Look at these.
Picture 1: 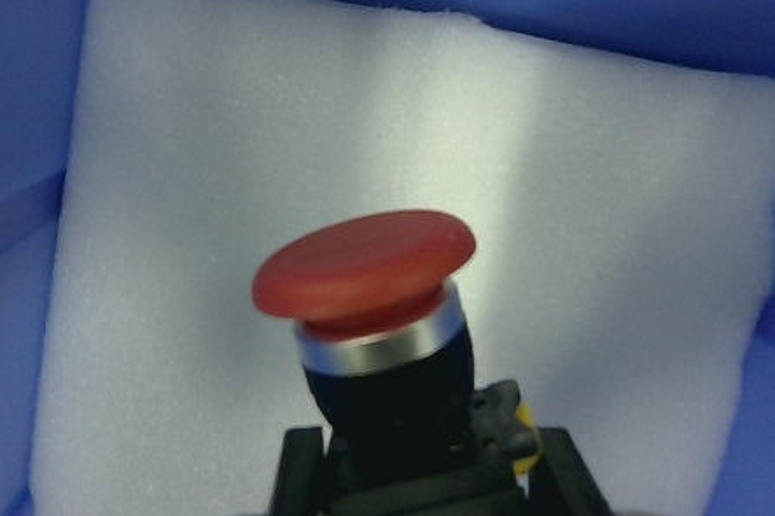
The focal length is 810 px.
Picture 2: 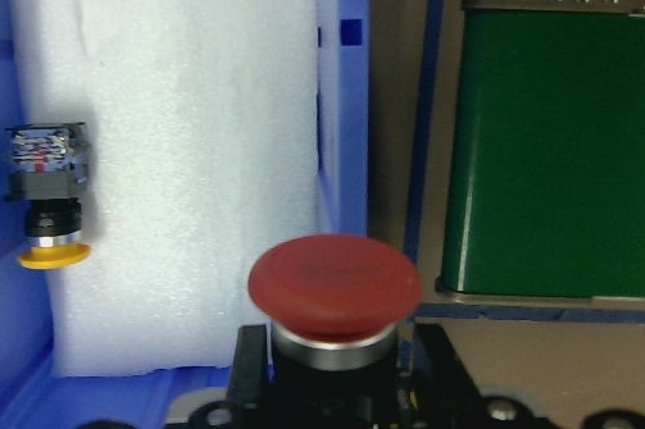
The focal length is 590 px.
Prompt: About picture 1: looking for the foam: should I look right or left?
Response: left

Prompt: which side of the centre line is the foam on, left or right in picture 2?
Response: left

